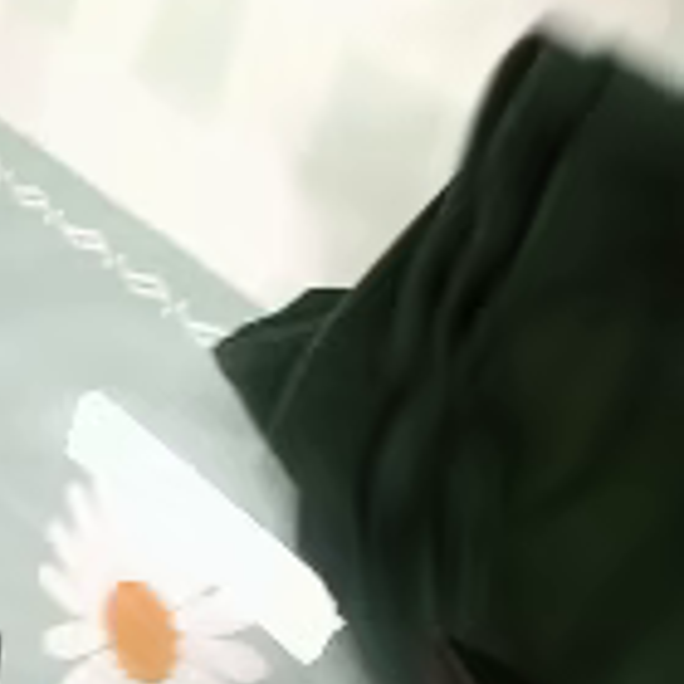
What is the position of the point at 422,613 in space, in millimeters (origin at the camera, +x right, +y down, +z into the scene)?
(23, 78, 321)

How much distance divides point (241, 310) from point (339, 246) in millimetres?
44

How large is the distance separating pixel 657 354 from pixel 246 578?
156 mm

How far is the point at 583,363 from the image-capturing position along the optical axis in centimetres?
28.7

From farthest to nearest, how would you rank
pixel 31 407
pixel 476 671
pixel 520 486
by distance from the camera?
1. pixel 31 407
2. pixel 520 486
3. pixel 476 671

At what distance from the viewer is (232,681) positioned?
1.226 feet

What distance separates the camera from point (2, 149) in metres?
0.43

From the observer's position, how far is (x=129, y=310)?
1.290ft

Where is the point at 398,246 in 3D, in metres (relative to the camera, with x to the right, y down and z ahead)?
(0.015, -0.026, 0.316)

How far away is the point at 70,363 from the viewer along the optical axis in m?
0.42

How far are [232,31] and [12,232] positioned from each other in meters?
0.14

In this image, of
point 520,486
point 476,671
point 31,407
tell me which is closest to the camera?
point 476,671

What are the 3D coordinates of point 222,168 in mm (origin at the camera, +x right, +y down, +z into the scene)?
(-38, -55, 359)

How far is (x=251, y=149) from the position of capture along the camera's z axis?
1.152 feet

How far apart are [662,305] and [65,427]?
0.24 metres

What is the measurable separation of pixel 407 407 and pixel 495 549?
0.04m

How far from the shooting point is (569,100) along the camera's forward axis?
28.4 centimetres

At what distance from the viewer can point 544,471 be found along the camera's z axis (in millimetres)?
297

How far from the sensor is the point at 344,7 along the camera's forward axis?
1.065 feet

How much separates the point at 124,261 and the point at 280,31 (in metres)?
0.10

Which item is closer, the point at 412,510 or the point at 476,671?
the point at 476,671

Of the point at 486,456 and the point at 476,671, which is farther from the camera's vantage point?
the point at 486,456

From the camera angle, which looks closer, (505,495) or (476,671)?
(476,671)
